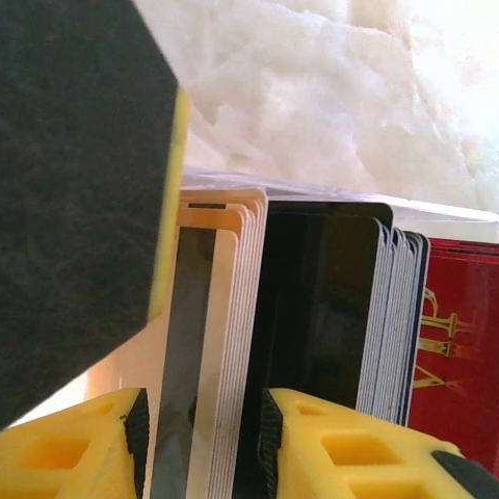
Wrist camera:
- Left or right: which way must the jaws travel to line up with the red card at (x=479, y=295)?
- Right!
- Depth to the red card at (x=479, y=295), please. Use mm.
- That's 97 millimeters.
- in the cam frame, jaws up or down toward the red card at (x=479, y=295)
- Needs to go up.
